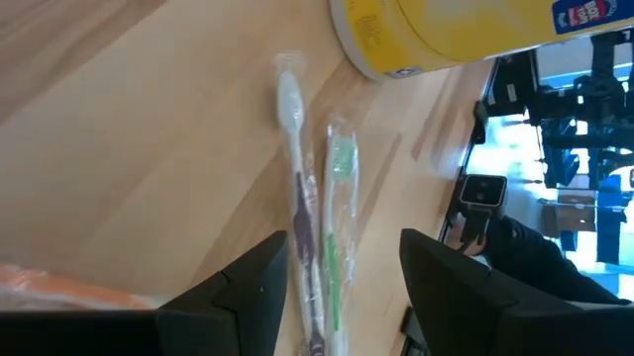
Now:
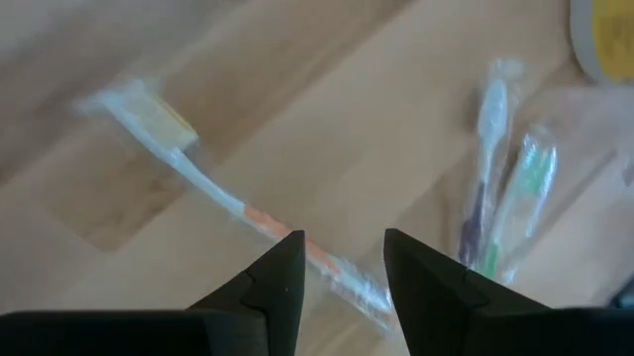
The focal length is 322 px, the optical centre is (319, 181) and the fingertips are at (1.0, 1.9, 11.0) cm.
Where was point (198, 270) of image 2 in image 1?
out of view
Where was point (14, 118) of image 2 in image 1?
out of view
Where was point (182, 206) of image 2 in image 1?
out of view
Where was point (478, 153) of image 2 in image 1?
[288, 145]
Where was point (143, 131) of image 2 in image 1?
out of view
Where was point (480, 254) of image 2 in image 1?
[318, 248]
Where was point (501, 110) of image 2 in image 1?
[296, 100]
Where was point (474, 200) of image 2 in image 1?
[295, 191]
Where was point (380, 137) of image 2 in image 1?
[176, 140]
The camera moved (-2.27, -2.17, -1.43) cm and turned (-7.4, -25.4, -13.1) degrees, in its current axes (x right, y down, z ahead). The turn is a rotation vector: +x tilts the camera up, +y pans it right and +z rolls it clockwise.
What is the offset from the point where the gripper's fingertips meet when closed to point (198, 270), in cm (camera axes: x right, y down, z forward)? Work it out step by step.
Same point in image 1: out of view, so can't triangulate
Depth by eye ~ 15.5 cm
Right of the camera = (x - centre x) * depth / focal length = (198 - 319) * 15.5 / 322 = -5.8 cm
Down from the camera = (y - centre y) * depth / focal length = (270 - 181) * 15.5 / 322 = 4.3 cm
From the fingertips = (right, down, depth) - fingertips = (-5.8, 4.3, 15.5) - (1.0, 1.9, 11.0) = (-6.8, 2.4, 4.5) cm
If I closed now, would that point be between the fingertips? no
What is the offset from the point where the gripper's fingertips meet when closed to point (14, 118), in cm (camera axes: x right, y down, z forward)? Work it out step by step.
Same point in image 1: out of view, so can't triangulate
Depth by eye ~ 11.4 cm
Right of the camera ~ -11.0 cm
Down from the camera ~ -2.3 cm
From the fingertips = (right, down, depth) - fingertips = (-11.0, -2.3, 11.4) - (1.0, 1.9, 11.0) = (-12.0, -4.2, 0.4) cm
If I closed now, would that point be between the fingertips? no
